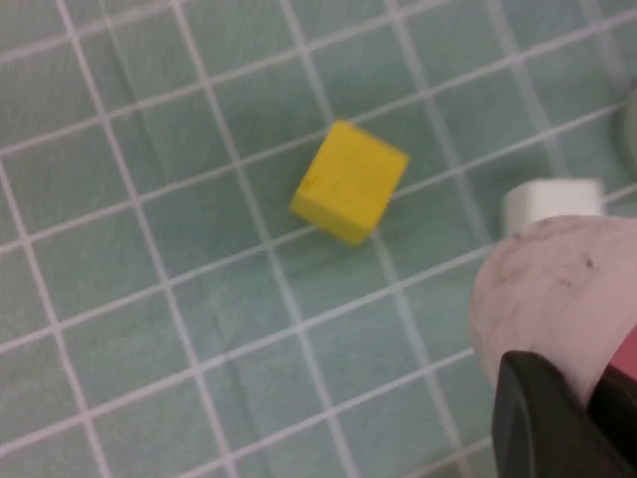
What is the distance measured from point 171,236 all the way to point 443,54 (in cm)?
17.0

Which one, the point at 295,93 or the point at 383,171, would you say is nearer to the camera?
the point at 383,171

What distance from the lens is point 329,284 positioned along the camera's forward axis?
29.1 centimetres

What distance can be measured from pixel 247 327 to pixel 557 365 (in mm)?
193

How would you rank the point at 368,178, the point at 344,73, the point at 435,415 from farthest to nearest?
the point at 344,73
the point at 435,415
the point at 368,178

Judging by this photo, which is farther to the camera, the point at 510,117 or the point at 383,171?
the point at 510,117

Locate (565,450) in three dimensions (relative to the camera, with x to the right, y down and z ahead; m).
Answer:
(0.032, 0.027, 0.080)

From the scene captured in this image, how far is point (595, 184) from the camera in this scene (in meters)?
0.29

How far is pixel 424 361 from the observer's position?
29.0cm

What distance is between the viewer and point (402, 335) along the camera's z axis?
0.29 m

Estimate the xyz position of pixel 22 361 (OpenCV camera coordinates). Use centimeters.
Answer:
(-13.0, 5.0, 26.5)

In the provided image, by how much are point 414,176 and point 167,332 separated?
0.466 feet

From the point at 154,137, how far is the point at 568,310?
0.23m

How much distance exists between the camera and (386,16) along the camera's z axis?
320 mm

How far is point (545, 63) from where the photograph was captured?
328 millimetres

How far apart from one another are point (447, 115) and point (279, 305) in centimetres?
13.2

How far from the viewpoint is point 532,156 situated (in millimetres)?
317

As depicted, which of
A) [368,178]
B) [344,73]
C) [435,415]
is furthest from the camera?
[344,73]

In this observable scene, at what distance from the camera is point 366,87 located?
1.022 feet

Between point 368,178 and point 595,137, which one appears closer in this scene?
point 368,178

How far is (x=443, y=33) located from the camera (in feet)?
1.06

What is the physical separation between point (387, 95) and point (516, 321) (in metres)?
0.21

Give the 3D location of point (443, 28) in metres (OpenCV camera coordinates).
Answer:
(0.065, -0.116, 0.323)
